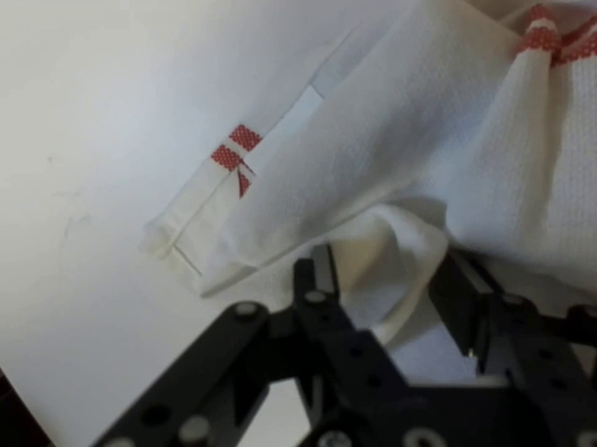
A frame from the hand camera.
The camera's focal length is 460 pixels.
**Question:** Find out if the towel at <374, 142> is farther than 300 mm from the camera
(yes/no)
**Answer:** no

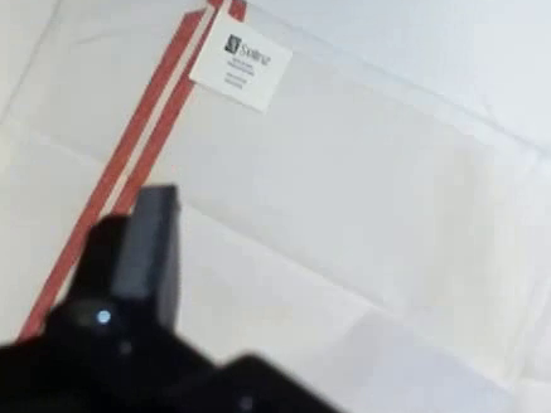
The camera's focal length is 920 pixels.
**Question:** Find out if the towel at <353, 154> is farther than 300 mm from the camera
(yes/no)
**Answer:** yes

